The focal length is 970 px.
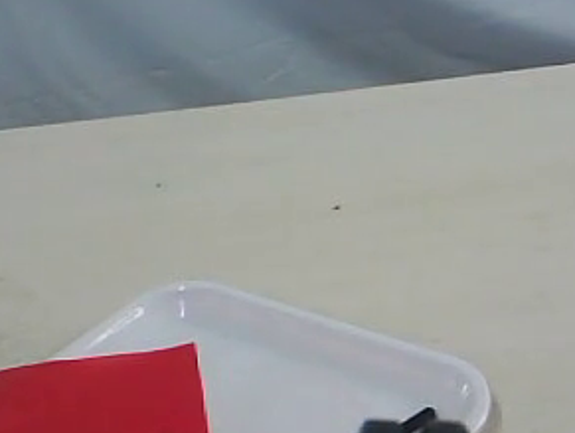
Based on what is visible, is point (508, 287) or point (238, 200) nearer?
point (508, 287)

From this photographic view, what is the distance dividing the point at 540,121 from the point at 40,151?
1.140 feet

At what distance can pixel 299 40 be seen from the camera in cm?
121.2

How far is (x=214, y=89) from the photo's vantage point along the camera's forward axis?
126.0 centimetres

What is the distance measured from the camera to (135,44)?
4.087 feet

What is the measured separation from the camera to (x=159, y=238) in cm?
57.5

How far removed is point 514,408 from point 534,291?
8.3 centimetres

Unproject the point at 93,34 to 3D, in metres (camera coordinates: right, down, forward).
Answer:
(-0.236, -0.224, 1.247)

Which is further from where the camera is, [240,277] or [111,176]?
[111,176]

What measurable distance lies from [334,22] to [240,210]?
658 millimetres

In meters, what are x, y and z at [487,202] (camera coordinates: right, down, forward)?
(0.113, -0.008, 0.542)

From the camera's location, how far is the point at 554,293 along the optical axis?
1.510 feet

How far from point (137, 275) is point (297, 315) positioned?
0.115 m

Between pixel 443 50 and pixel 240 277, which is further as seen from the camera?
pixel 443 50

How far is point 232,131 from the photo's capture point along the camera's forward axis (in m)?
0.684

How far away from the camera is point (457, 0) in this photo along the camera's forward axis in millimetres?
1171

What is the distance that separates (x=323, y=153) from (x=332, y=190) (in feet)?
0.164

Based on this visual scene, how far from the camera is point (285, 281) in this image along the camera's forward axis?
1.680 ft

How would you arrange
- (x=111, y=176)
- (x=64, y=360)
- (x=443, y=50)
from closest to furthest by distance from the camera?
(x=64, y=360) → (x=111, y=176) → (x=443, y=50)

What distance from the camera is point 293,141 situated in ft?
2.150

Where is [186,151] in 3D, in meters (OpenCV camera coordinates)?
(-0.067, -0.044, 0.669)

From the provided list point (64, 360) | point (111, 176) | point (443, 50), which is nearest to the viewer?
point (64, 360)

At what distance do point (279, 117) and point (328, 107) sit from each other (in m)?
0.036
